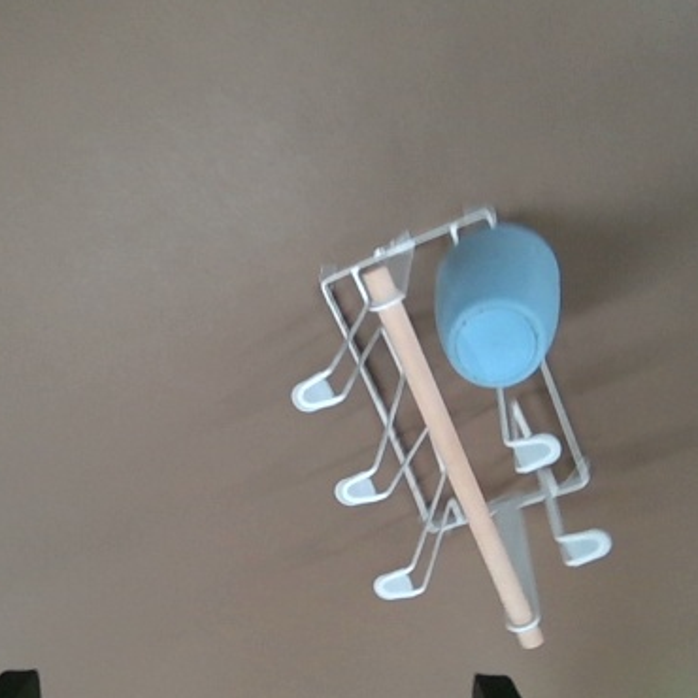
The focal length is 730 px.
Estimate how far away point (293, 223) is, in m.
0.548
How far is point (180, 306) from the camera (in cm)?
59.1
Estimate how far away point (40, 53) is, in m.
0.533
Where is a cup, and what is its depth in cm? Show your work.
Location: (498, 306)
Edges: (434, 305), (559, 305)
Size in the image = 559 - 434 = 125 px
True size: about 7.0 cm
Depth = focal length * true size / size in the image = 730 * 7.0 / 125 = 40.9 cm
